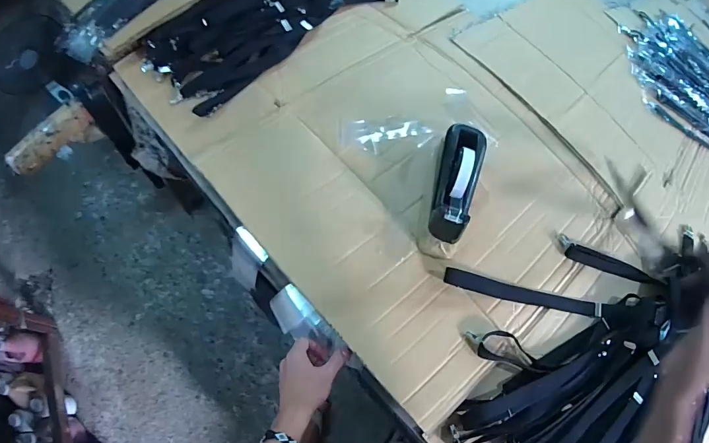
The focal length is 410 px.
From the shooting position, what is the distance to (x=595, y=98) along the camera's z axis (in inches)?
33.79

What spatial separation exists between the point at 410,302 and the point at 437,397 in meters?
0.152

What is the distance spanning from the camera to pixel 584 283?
2.168 ft

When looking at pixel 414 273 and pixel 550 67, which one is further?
pixel 550 67

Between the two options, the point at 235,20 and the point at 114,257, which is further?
the point at 114,257

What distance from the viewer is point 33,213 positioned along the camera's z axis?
1.428 meters

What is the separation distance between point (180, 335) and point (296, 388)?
0.986m

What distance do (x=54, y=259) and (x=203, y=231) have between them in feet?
2.308

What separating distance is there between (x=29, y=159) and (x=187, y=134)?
19.93 inches

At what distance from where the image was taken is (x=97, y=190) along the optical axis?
1478 millimetres

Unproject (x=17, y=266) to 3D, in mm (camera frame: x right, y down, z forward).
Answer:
(-1480, 134, 1328)

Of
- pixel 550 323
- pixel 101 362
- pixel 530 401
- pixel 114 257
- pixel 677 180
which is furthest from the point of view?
pixel 114 257

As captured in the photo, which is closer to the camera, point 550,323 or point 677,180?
point 550,323

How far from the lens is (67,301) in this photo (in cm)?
131.4

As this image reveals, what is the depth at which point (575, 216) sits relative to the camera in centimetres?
71.9

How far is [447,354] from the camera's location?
576 mm

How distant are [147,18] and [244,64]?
0.258 metres

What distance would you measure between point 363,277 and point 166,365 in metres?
1.022

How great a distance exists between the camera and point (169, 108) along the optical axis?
2.416 ft

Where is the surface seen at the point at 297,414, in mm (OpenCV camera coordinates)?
(-72, 243, 471)

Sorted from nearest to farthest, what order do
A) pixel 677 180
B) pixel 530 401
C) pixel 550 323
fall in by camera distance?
pixel 530 401
pixel 550 323
pixel 677 180

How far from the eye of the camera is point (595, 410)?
1.709ft

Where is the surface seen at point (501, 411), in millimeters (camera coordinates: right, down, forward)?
(231, 282, 544)
